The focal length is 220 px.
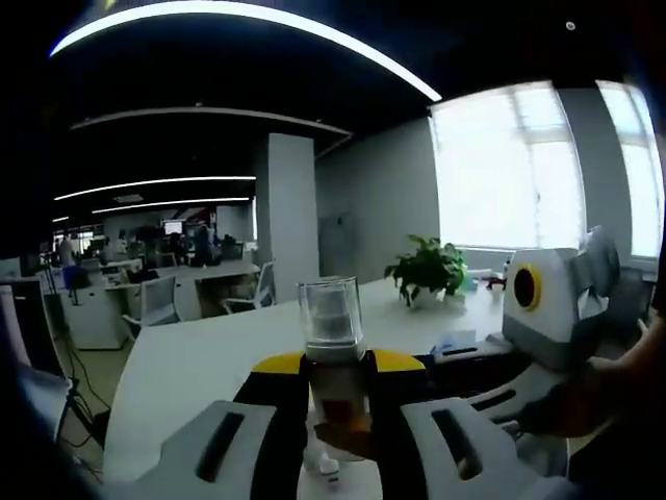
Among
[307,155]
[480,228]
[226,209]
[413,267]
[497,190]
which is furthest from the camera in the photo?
[226,209]

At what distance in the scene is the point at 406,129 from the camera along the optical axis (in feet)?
8.490

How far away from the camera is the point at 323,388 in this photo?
0.095 m

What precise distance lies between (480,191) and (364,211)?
178.3 centimetres

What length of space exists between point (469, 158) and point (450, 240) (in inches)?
39.39

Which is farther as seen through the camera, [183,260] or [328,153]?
[328,153]

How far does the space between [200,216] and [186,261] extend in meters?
2.387

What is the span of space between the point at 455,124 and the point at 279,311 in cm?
269.9

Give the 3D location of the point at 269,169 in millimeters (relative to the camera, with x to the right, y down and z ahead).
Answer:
(-943, -1110, 2800)

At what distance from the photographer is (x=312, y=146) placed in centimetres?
311.7

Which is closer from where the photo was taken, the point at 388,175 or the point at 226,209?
the point at 388,175

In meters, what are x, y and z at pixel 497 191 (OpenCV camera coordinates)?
(1.710, -0.622, 1.822)

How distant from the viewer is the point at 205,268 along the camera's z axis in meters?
2.596

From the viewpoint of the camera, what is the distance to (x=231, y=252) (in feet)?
11.733

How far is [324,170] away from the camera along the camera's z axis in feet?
13.370

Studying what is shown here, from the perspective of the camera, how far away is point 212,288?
9.976 feet

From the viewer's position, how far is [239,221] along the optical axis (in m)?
5.514

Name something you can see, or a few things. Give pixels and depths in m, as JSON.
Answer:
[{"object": "white table", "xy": [197, 359], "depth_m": 0.578}, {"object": "pump bottle", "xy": [333, 354], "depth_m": 0.093}]
